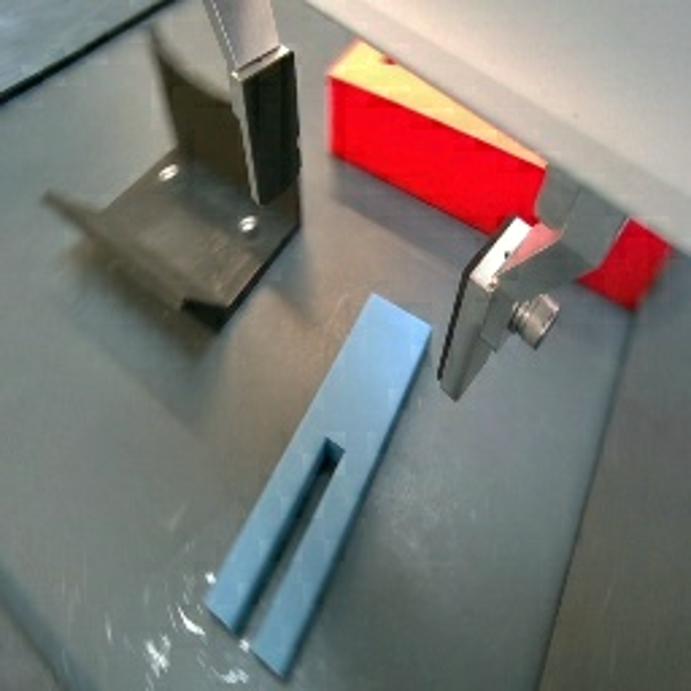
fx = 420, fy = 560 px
1. Locate the red board and estimate the distance from the camera (inches).
column 446, row 149, 10.9 inches
2. Where in the image do you see the dark fixture, and how far from the camera (in inches)?
column 176, row 203, 11.7 inches
3. Estimate the distance that separates the spot at column 346, row 211 and the spot at column 635, row 233.
approx. 7.0 inches
4. Report the depth value at the spot at column 400, row 325.
approx. 9.4 inches
